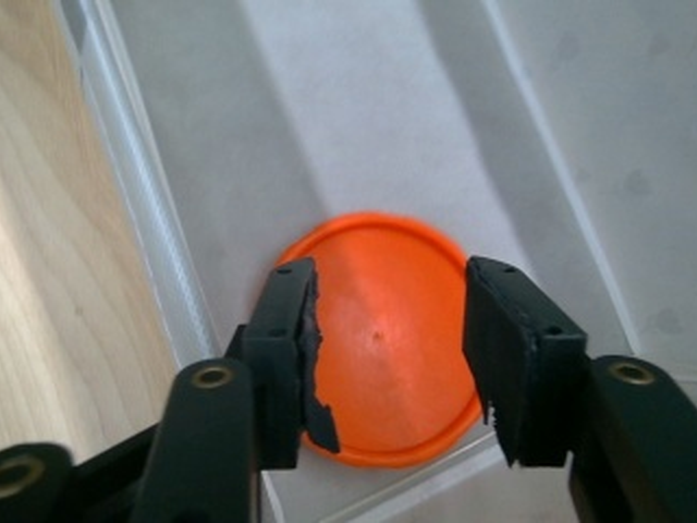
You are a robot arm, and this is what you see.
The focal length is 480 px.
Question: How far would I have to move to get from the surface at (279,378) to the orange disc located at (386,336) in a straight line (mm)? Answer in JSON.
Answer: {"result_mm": 215}

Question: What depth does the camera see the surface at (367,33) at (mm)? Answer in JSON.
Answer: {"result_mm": 337}

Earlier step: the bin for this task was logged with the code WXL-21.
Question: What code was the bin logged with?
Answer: WXL-21

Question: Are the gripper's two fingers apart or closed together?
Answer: The two fingers are apart, with a gap between them.

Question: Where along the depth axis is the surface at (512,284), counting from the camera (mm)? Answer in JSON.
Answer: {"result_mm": 87}

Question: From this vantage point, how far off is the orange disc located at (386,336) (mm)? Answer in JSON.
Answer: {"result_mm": 284}

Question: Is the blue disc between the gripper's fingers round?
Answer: The disc is round, but it is orange rather than blue.

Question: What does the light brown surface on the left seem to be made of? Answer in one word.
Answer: Wood

